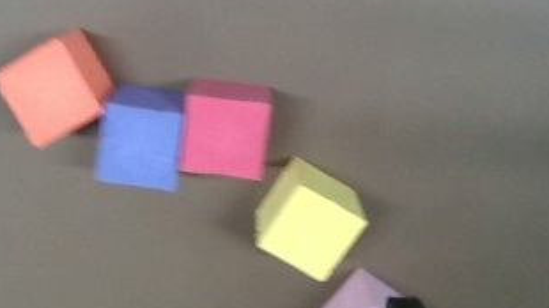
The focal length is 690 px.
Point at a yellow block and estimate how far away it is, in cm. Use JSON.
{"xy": [310, 216], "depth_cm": 51.1}
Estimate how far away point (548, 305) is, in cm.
58.7
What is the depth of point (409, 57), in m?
0.546
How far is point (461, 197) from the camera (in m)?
0.569
